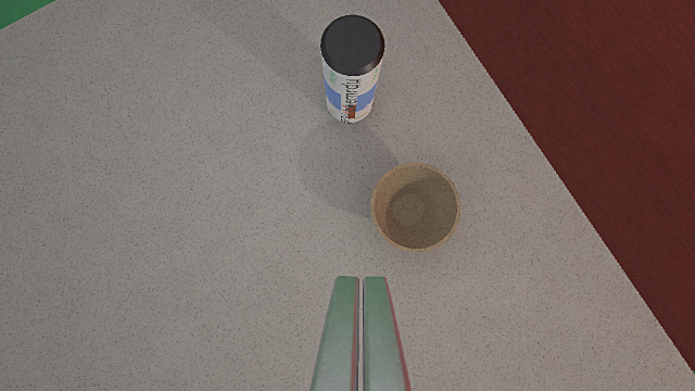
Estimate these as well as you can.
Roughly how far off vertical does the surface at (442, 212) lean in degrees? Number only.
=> 32
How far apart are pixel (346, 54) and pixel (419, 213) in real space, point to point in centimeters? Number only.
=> 19.6
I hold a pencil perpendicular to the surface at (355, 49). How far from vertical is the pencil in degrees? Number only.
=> 0
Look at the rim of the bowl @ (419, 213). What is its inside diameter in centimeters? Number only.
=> 8.4
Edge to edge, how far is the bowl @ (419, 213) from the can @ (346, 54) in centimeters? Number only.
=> 7.0
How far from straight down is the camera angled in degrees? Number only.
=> 7
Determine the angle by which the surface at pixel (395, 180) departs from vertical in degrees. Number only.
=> 30
